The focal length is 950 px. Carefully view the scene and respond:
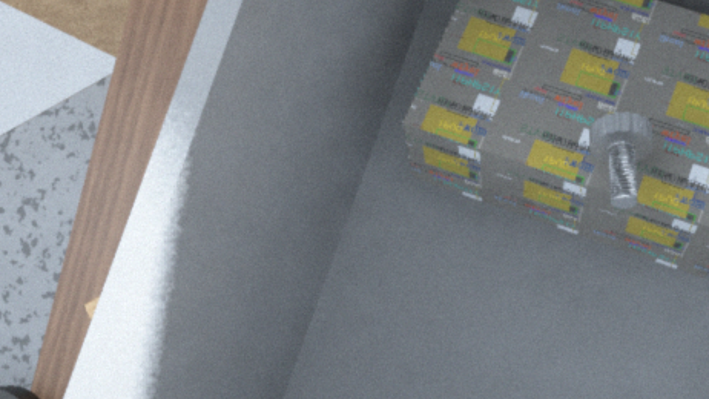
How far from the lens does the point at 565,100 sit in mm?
450

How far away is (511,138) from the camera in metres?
0.446

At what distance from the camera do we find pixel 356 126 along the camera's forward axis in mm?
516

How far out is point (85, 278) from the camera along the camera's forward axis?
599mm

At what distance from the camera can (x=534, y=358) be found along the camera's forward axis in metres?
0.520

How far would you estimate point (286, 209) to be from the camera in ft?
1.504

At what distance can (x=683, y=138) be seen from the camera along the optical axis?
0.433m

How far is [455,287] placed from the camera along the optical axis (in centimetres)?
53.6
